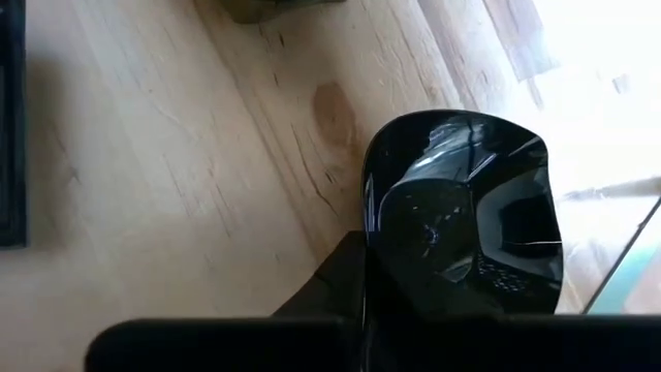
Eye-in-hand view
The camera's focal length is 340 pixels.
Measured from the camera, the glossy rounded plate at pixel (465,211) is 125 millimetres away.
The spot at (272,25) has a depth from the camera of 117 millimetres.
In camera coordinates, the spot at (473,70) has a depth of 150 millimetres.
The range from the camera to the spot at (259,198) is 106 millimetres.
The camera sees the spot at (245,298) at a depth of 99 millimetres.
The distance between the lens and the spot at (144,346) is 35 millimetres.
